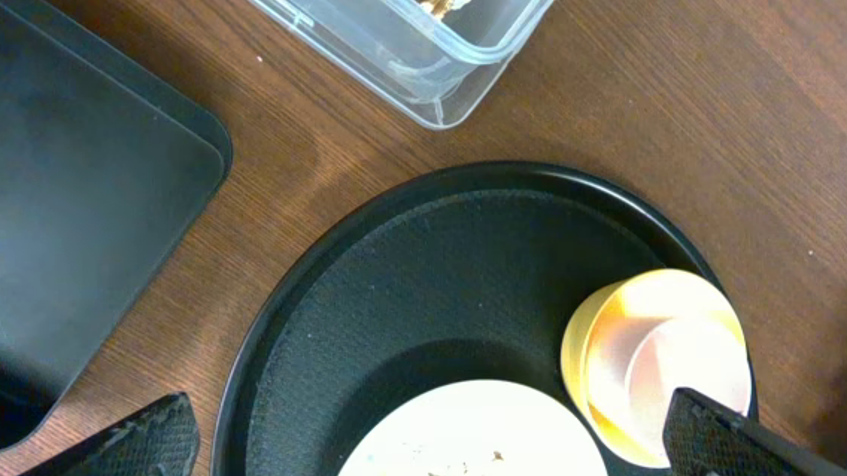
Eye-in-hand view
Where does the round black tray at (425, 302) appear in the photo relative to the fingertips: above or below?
Above.
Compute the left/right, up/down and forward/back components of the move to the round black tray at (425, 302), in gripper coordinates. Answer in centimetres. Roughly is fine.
1 cm left, 9 cm down, 19 cm forward.
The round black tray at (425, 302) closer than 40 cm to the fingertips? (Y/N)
Y.
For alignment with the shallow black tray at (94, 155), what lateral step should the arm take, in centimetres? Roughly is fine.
18 cm left.
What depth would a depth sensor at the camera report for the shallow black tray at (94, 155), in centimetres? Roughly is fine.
26 cm.
